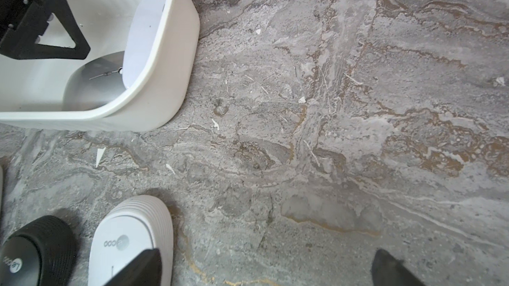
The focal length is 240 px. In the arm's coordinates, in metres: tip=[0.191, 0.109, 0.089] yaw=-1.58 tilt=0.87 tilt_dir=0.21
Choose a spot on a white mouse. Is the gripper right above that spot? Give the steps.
White mouse: at (135, 229)
Going straight down, the gripper lands at: (296, 246)
Gap right in the picture ~ -0.112 m
Gap up in the picture ~ 0.011 m
Picture right, in the arm's axes = (cos(yaw), sin(yaw)) = (cos(-1.58), sin(-1.58)) = (-0.009, -1.000)
Picture up, in the arm's axes = (-sin(yaw), cos(yaw)) = (1.000, -0.009)
Move = gap right * picture right + gap up * picture up = -0.112 * (-0.009, -1.000) + 0.011 * (1.000, -0.009) = (0.012, 0.112) m
Target = tip + move = (0.191, 0.109) + (0.012, 0.112) = (0.203, 0.221) m
Length of the move = sqrt(0.012**2 + 0.112**2) = 0.113 m
Lined up (within 0.02 m)? 0.113 >= 0.02, so no
